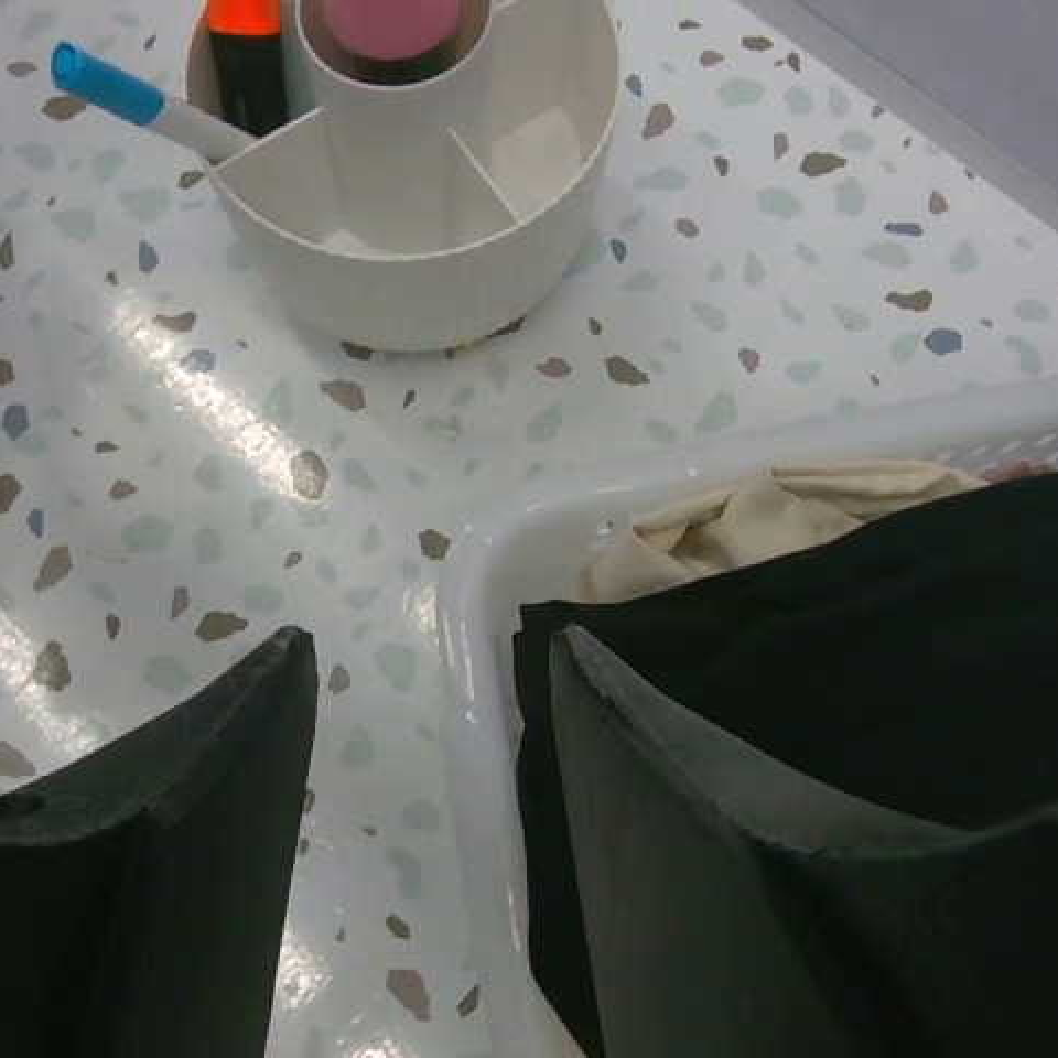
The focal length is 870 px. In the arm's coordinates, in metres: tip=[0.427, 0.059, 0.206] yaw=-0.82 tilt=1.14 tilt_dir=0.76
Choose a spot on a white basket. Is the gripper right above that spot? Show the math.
White basket: pixel (516, 556)
Where the gripper would land: (442, 694)
Gap right in the picture ≈ 0.020 m
Gap up in the picture ≈ 0.039 m
Picture right, in the arm's axes = (cos(yaw), sin(yaw)) = (cos(-0.82), sin(-0.82)) = (0.682, -0.731)
Picture up, in the arm's axes = (-sin(yaw), cos(yaw)) = (0.731, 0.682)
Move = gap right × picture right + gap up × picture up = 0.020 × (0.682, -0.731) + 0.039 × (0.731, 0.682) = (0.042, 0.012) m
New position = tip + move = (0.427, 0.059) + (0.042, 0.012) = (0.469, 0.071) m
Length of the move = √(0.042² + 0.012²) = 0.044 m
Lined up (within 0.02 m)? 0.044 ≥ 0.02, so no
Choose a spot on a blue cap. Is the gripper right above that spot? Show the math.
Blue cap: pixel (91, 78)
Where the gripper would land: (442, 694)
Gap right in the picture ≈ -0.094 m
Gap up in the picture ≈ 0.159 m
Picture right, in the arm's axes = (cos(yaw), sin(yaw)) = (cos(-0.82), sin(-0.82)) = (0.682, -0.731)
Picture up, in the arm's axes = (-sin(yaw), cos(yaw)) = (0.731, 0.682)
Move = gap right × picture right + gap up × picture up = -0.094 × (0.682, -0.731) + 0.159 × (0.731, 0.682) = (0.052, 0.177) m
New position = tip + move = (0.427, 0.059) + (0.052, 0.177) = (0.479, 0.236) m
Length of the move = √(0.052² + 0.177²) = 0.184 m
Lined up (within 0.02 m)? 0.184 ≥ 0.02, so no
